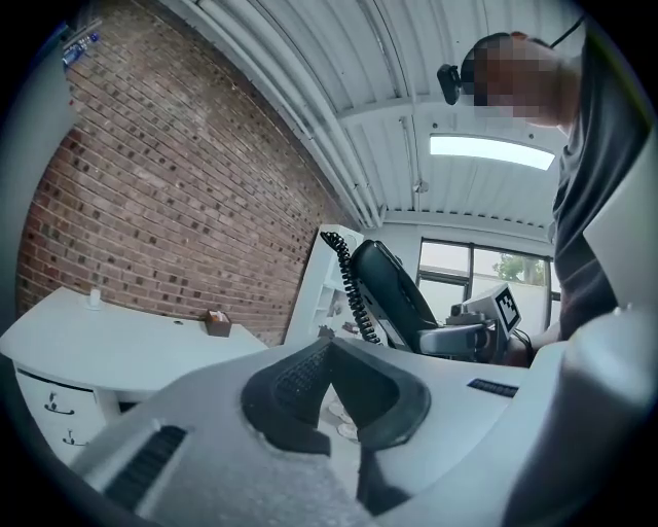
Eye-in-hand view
[request] whether the handset at pixel (396, 294) is farther from the viewer than the point at (345, 177)
[reply] no
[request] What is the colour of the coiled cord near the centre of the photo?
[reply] Black
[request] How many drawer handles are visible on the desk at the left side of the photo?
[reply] Two
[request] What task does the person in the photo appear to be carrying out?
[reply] The person appears to be using hand-held grippers to handle a telephone handset.
[request] Quick one: depth of the point at (374, 237)? Tell me briefly.
[reply] 2.81 metres, roughly.
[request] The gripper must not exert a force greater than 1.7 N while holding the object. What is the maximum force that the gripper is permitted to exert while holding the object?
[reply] 1.7 N
[request] Say how far the point at (376, 389) is from the handset at pixel (396, 294). Tell me briefly.
[reply] The distance is about 0.09 metres.
